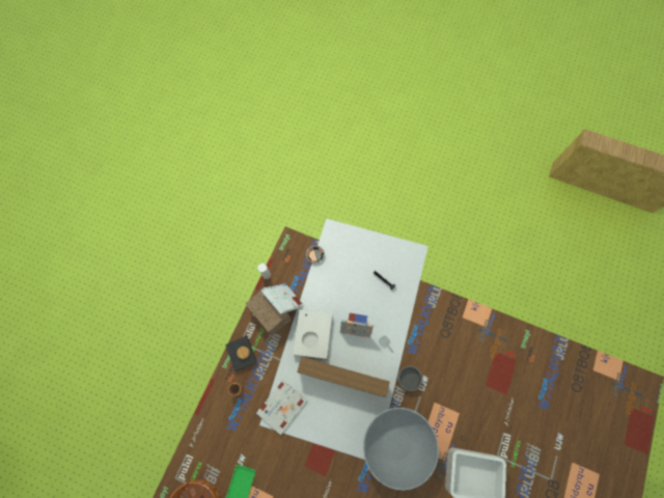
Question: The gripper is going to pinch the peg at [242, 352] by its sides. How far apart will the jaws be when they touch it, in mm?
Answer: 30 millimetres

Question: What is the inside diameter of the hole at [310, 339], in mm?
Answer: 44 millimetres

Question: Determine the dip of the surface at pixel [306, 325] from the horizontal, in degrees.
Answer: 0 deg

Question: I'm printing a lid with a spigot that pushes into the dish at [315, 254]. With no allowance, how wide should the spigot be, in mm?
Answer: 46 millimetres

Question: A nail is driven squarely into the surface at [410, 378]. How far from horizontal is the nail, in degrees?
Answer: 90 deg

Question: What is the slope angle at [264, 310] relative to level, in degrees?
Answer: 0 deg

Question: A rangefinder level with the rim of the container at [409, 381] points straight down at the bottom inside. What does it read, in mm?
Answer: 24 millimetres

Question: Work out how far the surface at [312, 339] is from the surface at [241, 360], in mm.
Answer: 193 millimetres

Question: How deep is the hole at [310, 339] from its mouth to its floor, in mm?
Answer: 16 millimetres

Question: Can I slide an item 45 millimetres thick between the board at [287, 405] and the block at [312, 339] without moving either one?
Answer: yes

